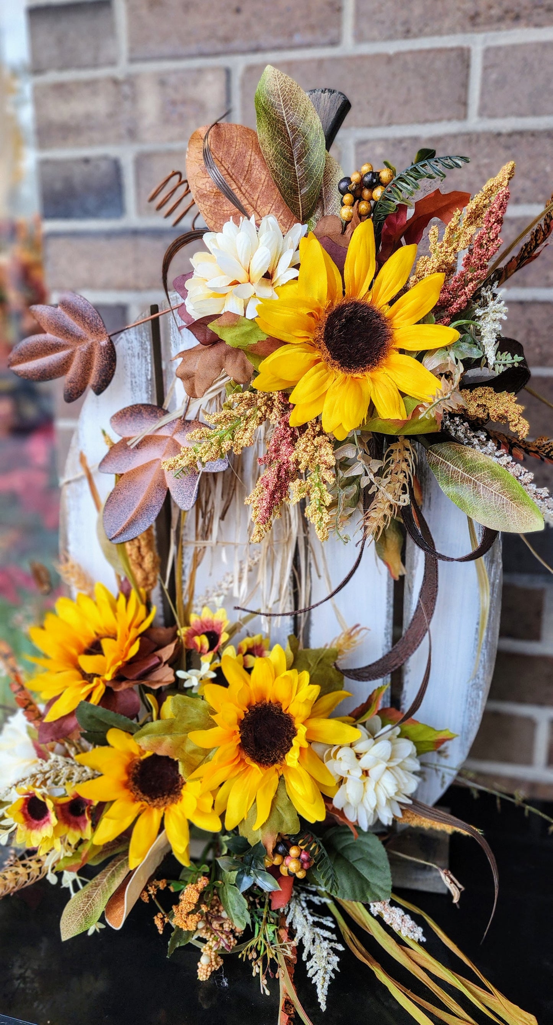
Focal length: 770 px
Estimate depth: the green leaf at pixel (290, 141). I need it in cm. Reply in plain English. 50.7 cm, roughly.
camera to the large yellow sunflower at pixel (351, 335) distance pls
I need it in cm. Reply in plain English. It's about 49.3 cm away.
Which object, the green fern sprig at pixel (412, 185) or the speckled brown leaf at pixel (146, 470), has more distance to the camera? Reply in plain English. The speckled brown leaf is farther.
In the actual world, the green fern sprig at pixel (412, 185) is how far from the large yellow sunflower at pixel (351, 335), in cm? Reply in plain English. I'd say 9.9 cm.
What's the spatial distance between the speckled brown leaf at pixel (146, 470) and the green leaf at pixel (290, 141), in cm? Reply in plain English. Somewhere around 24.9 cm.
Please determine how far apart point (157, 425) and the red brick at pixel (381, 85) are. I need it in cm. Reply in plain English. Roughly 38.2 cm.
